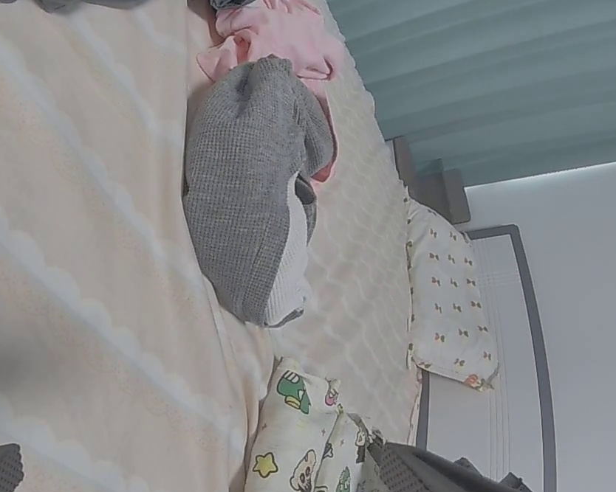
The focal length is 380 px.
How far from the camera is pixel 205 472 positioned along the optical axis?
258mm

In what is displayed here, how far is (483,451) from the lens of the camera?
1.161m

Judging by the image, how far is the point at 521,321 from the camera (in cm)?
141.4

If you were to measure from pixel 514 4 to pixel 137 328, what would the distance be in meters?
1.659

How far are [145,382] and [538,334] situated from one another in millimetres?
1512

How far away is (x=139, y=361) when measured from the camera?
22.3 centimetres

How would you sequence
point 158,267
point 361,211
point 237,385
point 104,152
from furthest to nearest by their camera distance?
point 361,211
point 237,385
point 158,267
point 104,152

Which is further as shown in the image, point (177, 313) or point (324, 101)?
point (324, 101)

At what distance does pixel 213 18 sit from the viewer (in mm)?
382

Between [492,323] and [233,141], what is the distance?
144.8cm

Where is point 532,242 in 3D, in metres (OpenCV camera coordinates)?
(0.978, -0.023, 1.616)

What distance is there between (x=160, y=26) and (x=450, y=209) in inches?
64.94

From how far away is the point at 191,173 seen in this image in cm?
26.8

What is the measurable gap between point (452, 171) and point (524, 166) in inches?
14.18

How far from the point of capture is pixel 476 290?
1474 mm

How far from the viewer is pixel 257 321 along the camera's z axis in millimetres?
315

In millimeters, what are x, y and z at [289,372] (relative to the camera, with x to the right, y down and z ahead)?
(-15, 124, 369)

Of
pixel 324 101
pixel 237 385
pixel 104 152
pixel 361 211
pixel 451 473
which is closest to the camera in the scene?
pixel 451 473

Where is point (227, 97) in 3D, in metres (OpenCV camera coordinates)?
(-0.059, -0.118, 0.289)

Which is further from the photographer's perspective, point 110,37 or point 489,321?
point 489,321

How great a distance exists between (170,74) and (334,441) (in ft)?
1.287

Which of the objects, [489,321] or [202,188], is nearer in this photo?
[202,188]

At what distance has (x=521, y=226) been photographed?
5.542ft
